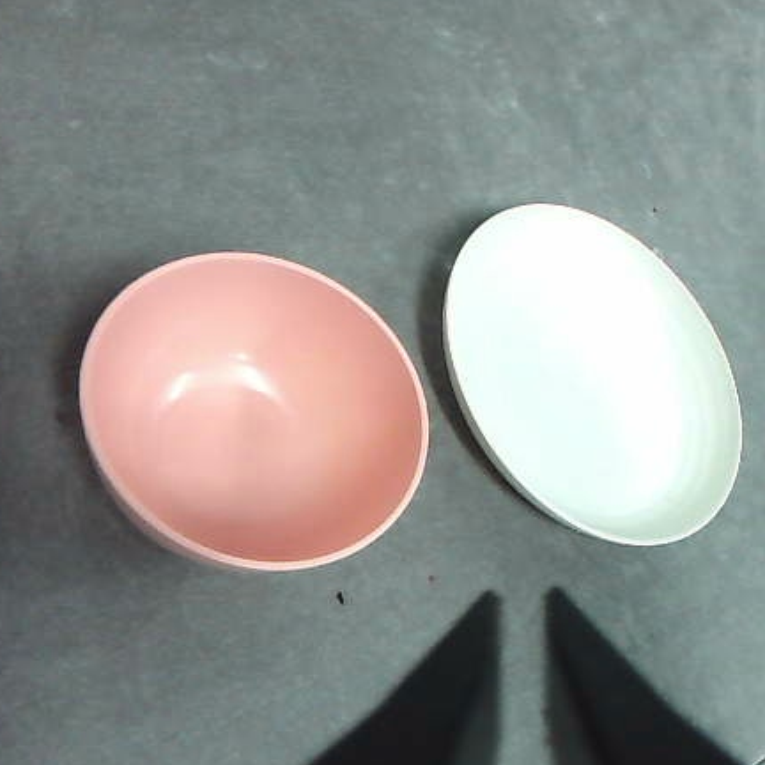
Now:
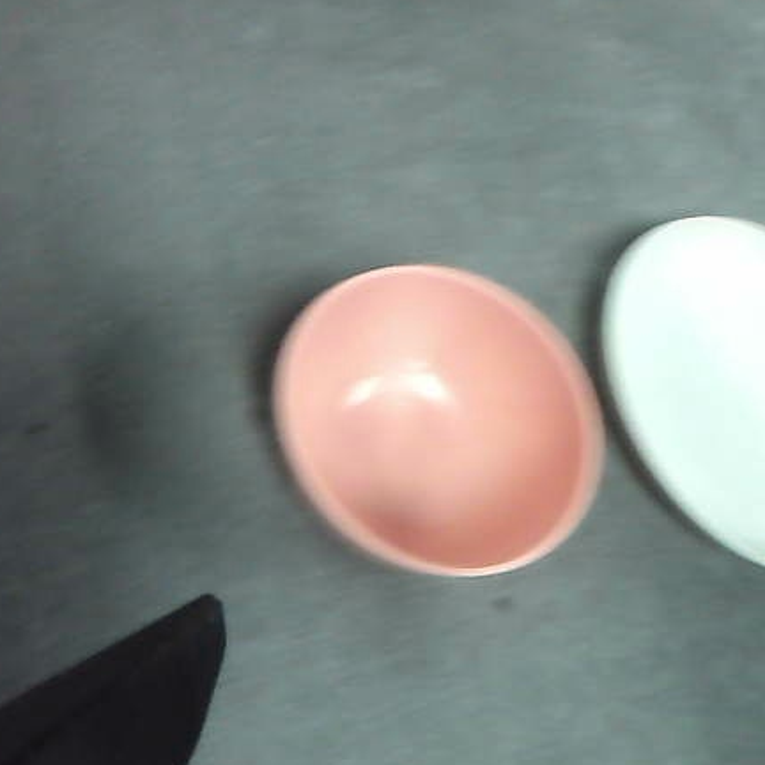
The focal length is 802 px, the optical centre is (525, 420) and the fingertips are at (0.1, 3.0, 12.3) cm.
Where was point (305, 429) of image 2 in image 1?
[113, 429]
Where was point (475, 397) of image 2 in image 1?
[306, 388]
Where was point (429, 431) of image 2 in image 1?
[256, 424]
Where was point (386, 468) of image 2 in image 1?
[209, 465]
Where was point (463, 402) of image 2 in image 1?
[292, 394]
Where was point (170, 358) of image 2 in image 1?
out of view
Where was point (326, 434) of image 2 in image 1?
[139, 433]
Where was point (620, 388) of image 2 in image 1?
[459, 375]
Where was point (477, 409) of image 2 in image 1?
[308, 401]
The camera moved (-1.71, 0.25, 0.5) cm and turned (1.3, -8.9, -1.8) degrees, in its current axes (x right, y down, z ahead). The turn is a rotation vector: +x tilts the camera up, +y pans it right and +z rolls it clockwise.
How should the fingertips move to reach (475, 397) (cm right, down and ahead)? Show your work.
Same point in image 1: (306, 388)
Lens distortion: small
With the camera's turn undone = (306, 388) rotated by (-1.3, 8.9, 1.8) degrees = (436, 402)
Parallax in x = 436 - 475 = -39 px
Pixels from centre = 436 - 525 = -89 px
Depth = (focal length * move right - pixels from centre * move ahead) / parallax = (802 * (-1.71) - (-89) * 0.5) / (-39) = (-1371.42 - (-44.5)) / (-39) = -1326.92 / (-39) = 34.0 cm
Right of the camera = (x - centre x) * depth / focal length = (475 - 525) * 34.0 / 802 = -2.1 cm
Down from the camera = (y - centre y) * depth / focal length = (397 - 420) * 34.0 / 802 = -1.0 cm
Offset = (right, down, depth) - fingertips = (-2.1, -1.0, 34.0) - (0.1, 3.0, 12.3) = (-2.2, -4.0, 21.7) cm
Between the fingers? no
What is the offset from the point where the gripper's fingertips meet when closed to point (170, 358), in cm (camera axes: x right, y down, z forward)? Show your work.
Same point in image 1: out of view, so can't triangulate
Depth: about 31.0 cm
Right of the camera = (x - centre x) * depth / focal length = (170 - 525) * 31.0 / 802 = -13.7 cm
Down from the camera = (y - centre y) * depth / focal length = (358 - 420) * 31.0 / 802 = -2.4 cm
Offset = (right, down, depth) - fingertips = (-13.7, -2.4, 31.0) - (0.1, 3.0, 12.3) = (-13.8, -5.4, 18.7) cm
Between the fingers? no
